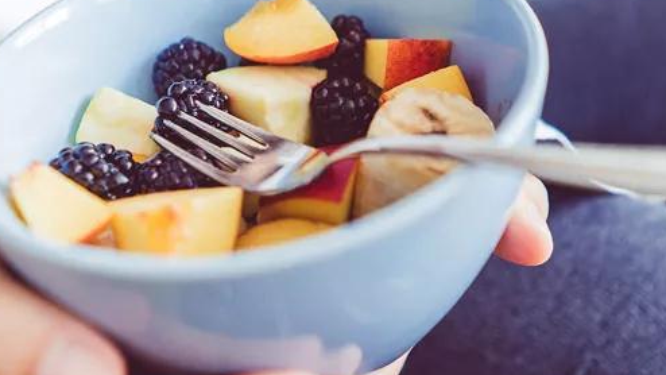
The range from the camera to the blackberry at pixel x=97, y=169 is 42.0 centimetres.
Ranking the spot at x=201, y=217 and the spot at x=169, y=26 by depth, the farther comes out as the spot at x=169, y=26.
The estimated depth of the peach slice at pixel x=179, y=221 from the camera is 38.8 centimetres.
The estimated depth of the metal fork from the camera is 37.9 centimetres.
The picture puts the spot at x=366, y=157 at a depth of 41.2 centimetres.
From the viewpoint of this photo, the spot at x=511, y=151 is 37.9 centimetres away.
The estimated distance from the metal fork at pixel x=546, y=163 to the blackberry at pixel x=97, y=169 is 12.9 centimetres.
